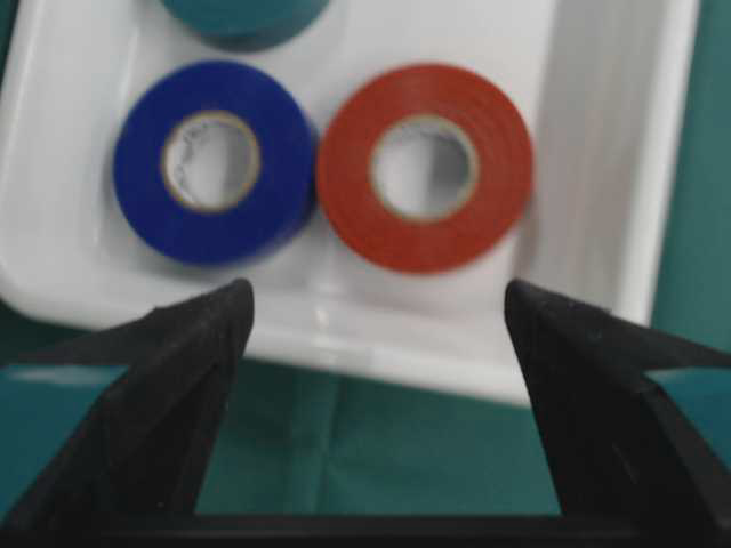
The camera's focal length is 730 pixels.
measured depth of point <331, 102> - 270 mm.
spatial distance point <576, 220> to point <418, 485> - 107 mm.
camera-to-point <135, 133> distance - 261 mm.
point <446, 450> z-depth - 256 mm.
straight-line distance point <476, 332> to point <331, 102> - 100 mm.
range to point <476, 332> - 254 mm.
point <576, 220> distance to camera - 248 mm.
